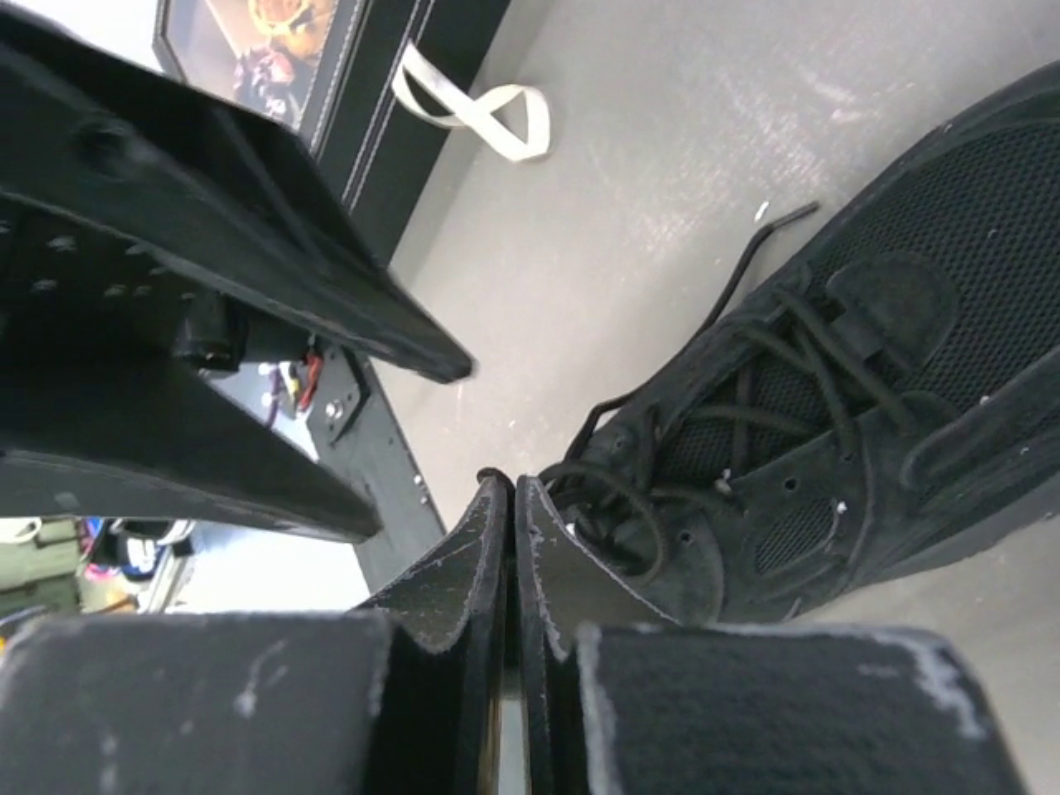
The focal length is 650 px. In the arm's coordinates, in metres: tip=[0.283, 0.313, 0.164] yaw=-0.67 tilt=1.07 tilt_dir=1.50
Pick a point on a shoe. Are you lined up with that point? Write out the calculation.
Shoe: at (830, 446)
Where the gripper would land, going straight down: (631, 469)
Offset right in the picture ~ 0.046 m
Offset up in the picture ~ 0.008 m
Picture right, in the arm's axes = (cos(yaw), sin(yaw)) = (cos(-0.67), sin(-0.67)) = (0.784, -0.621)
Picture up, in the arm's axes = (-sin(yaw), cos(yaw)) = (0.621, 0.784)
Move = offset right * picture right + offset up * picture up = 0.046 * (0.784, -0.621) + 0.008 * (0.621, 0.784) = (0.041, -0.022) m
Goal = tip + move = (0.283, 0.313) + (0.041, -0.022) = (0.324, 0.291) m
Length of the move = sqrt(0.041**2 + (-0.022)**2) = 0.047 m
Lined up (within 0.02 m)? 0.047 >= 0.02, so no
